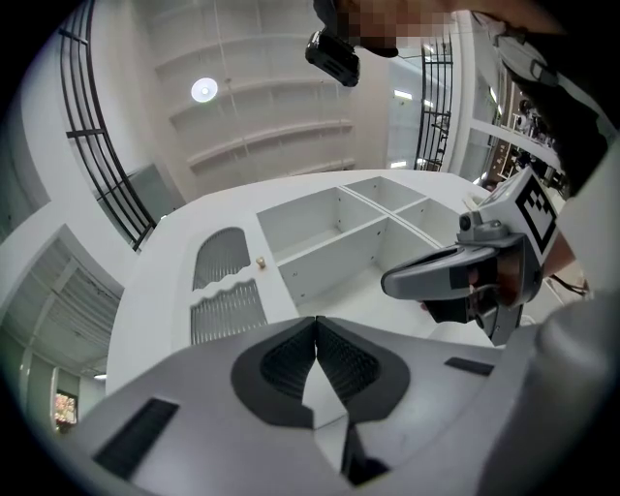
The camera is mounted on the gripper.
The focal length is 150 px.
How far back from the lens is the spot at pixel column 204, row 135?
2.43m
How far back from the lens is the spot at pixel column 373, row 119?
3.21m
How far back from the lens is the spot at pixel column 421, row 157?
3.13m
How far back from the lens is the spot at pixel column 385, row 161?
3.92m
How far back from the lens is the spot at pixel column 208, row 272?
0.35m
